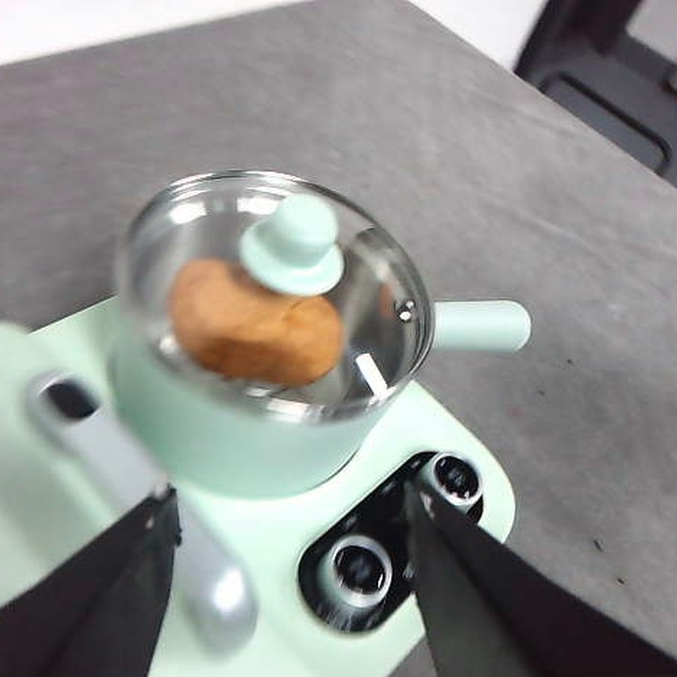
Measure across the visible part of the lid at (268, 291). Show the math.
True size ≈ 15.4 cm
Edge pixels: (119, 242), (429, 345)
Apparent size = √((429 - 119)² + (345 - 242)²) = 327 px
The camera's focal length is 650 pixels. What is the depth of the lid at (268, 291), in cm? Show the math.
Distance = focal length × true size / apparent size = 650 × 15.4 / 327 = 30.6 cm
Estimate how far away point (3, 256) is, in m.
0.466
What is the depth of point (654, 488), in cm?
49.1
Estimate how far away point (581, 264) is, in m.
0.639
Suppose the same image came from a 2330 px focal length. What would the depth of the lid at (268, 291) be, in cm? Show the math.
Distance = focal length × true size / apparent size = 2330 × 15.4 / 327 = 109.7 cm
